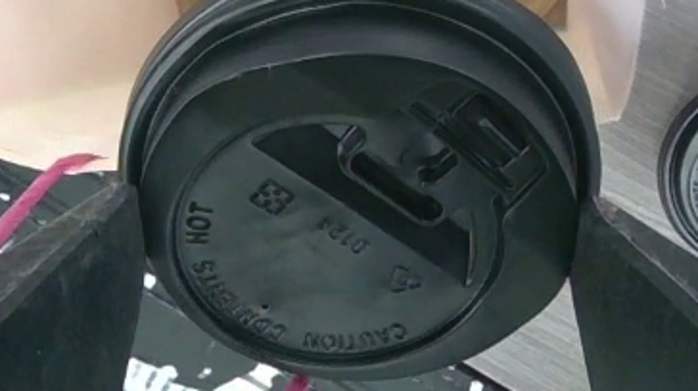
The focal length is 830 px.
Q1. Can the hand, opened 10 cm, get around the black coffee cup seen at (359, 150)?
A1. yes

